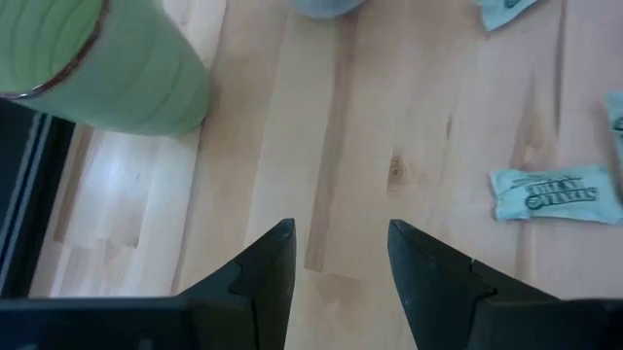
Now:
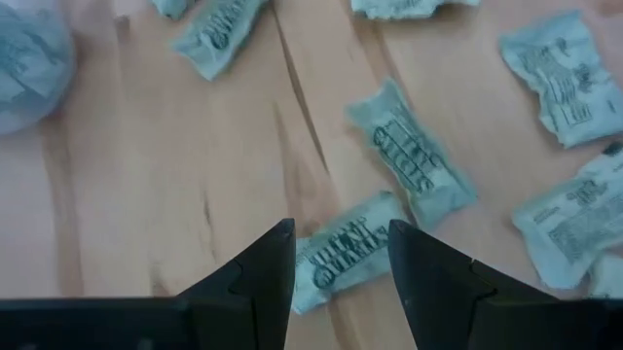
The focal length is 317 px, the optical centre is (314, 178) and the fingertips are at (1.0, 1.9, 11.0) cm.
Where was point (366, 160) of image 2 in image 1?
[595, 140]
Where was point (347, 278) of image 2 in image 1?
[550, 210]
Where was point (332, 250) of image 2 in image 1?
[548, 188]
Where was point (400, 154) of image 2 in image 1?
out of view
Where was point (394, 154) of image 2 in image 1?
out of view
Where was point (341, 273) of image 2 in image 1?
[549, 205]
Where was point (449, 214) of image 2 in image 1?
out of view
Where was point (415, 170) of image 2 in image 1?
out of view
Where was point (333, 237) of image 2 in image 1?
[551, 180]
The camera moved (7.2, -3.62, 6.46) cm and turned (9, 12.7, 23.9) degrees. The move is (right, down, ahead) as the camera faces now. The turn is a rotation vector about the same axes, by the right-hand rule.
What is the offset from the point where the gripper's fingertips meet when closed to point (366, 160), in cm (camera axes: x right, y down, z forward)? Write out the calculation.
In image 1: (595, 140)
Lens distortion: small
Without the rotation = (595, 140) rotated by (-9, -12.7, -23.9) degrees = (462, 111)
Shift in x = 462 - 366 = 96 px
Pixels from centre = 462 - 314 = 148 px
Depth = (focal length * move right - pixels from centre * move ahead) / shift = (317 * 7.2 - 148 * 6.46) / 96 = (2282.4 - 956.08) / 96 = 1326.32 / 96 = 13.8 cm
Right of the camera = (x - centre x) * depth / focal length = (366 - 314) * 13.8 / 317 = 2.3 cm
Down from the camera = (y - centre y) * depth / focal length = (160 - 178) * 13.8 / 317 = -0.8 cm
Offset = (right, down, depth) - fingertips = (2.3, -0.8, 13.8) - (1.0, 1.9, 11.0) = (1.3, -2.7, 2.8) cm
If I closed now, would that point be between the fingertips? no
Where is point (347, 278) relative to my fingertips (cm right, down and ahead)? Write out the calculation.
In image 1: (550, 210)
Lens distortion: small
Without the rotation = (550, 210) rotated by (-9, -12.7, -23.9) degrees = (460, 179)
Shift in x = 460 - 347 = 113 px
Pixels from centre = 460 - 314 = 146 px
Depth = (focal length * move right - pixels from centre * move ahead) / shift = (317 * 7.2 - 146 * 6.46) / 113 = (2282.4 - 943.16) / 113 = 1339.24 / 113 = 11.9 cm
Right of the camera = (x - centre x) * depth / focal length = (347 - 314) * 11.9 / 317 = 1.2 cm
Down from the camera = (y - centre y) * depth / focal length = (278 - 178) * 11.9 / 317 = 3.8 cm
Offset = (right, down, depth) - fingertips = (1.2, 3.8, 11.9) - (1.0, 1.9, 11.0) = (0.2, 1.9, 0.9) cm
If I closed now, would that point be between the fingertips? no
